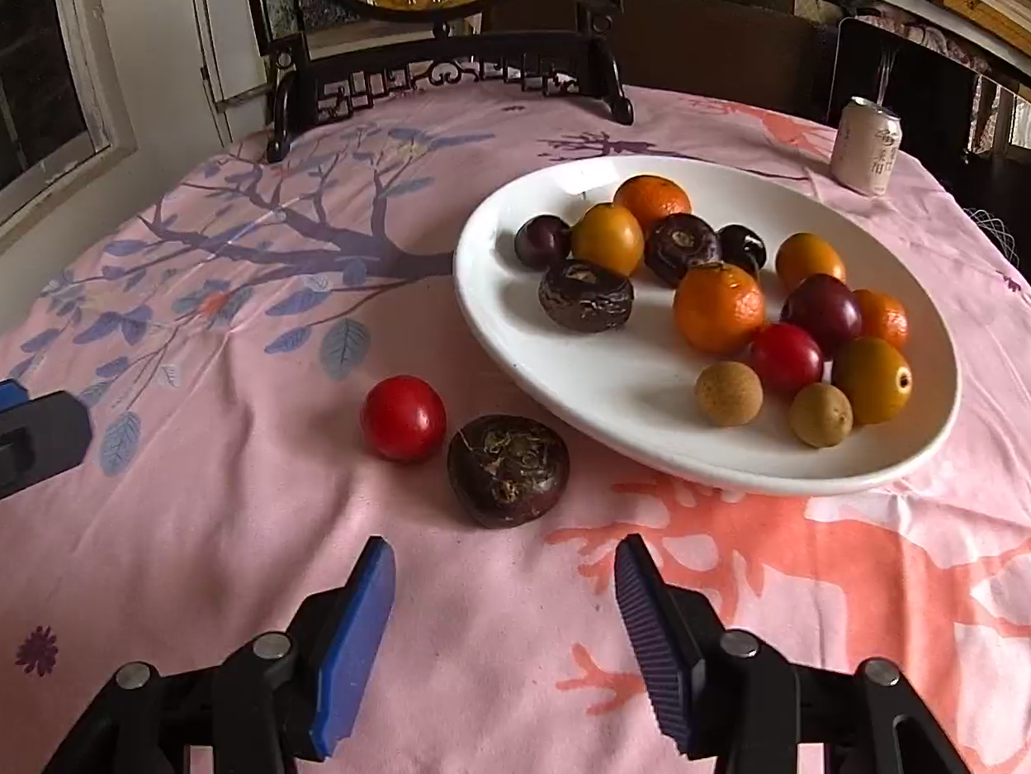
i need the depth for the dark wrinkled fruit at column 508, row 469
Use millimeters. around 162 millimeters
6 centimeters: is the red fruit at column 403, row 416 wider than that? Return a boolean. false
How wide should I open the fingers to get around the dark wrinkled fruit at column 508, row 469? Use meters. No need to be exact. around 0.04 meters
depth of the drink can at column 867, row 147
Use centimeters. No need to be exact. around 33 centimeters
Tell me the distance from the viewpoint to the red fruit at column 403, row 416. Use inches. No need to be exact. around 7 inches
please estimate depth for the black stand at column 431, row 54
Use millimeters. around 448 millimeters
